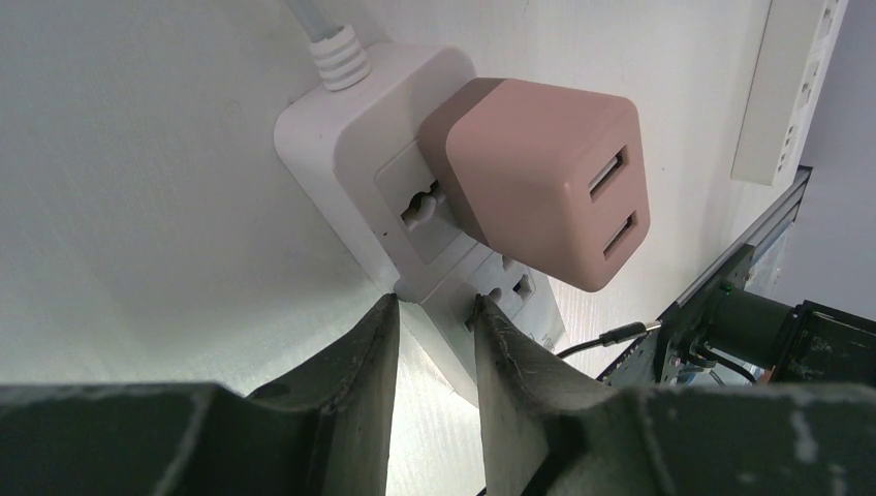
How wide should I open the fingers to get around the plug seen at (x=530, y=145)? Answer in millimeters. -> 51
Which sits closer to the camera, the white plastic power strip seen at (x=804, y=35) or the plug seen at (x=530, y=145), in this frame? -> plug
